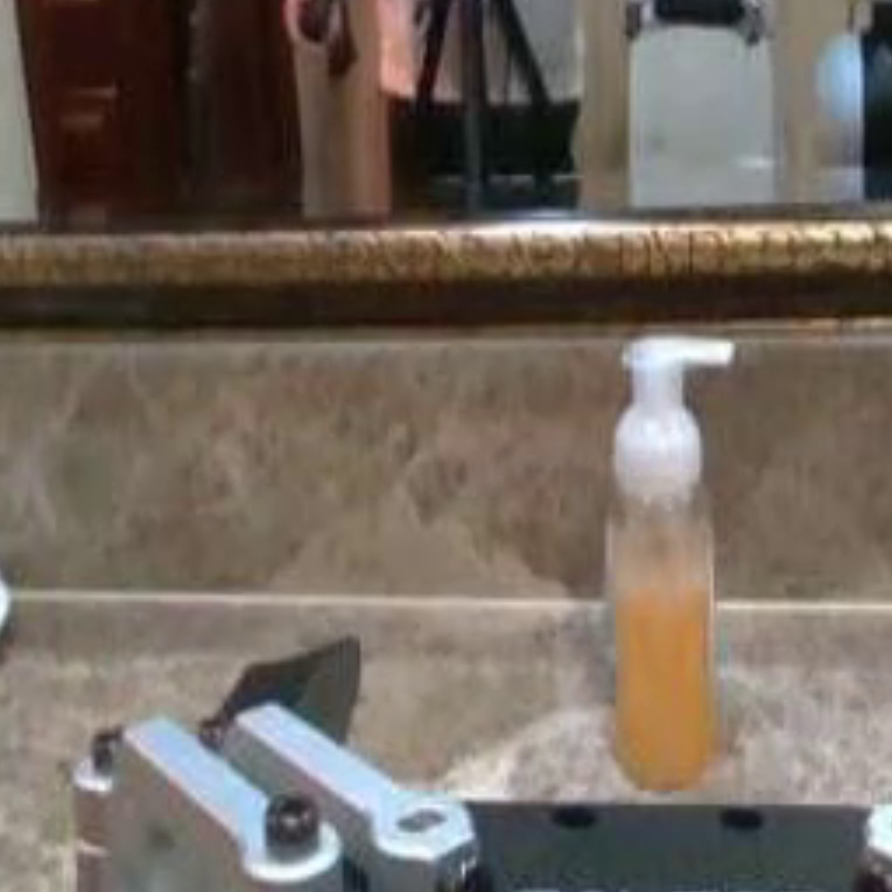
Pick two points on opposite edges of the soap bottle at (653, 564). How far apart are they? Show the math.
Actual size: about 4.8 cm
Endpoints: (606, 563), (711, 567)
Size in pixels = sqrt((711 - 606)^2 + (567 - 563)^2) = 105 px
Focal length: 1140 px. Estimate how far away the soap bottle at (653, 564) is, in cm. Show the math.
Distance = focal length * actual size / size in pixels = 1140 * 4.8 / 105 = 52.1 cm
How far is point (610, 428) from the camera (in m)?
0.631
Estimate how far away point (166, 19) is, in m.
1.945
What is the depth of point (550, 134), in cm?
166.7
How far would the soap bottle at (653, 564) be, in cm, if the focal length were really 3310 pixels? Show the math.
Distance = focal length * actual size / size in pixels = 3310 * 4.8 / 105 = 151.3 cm
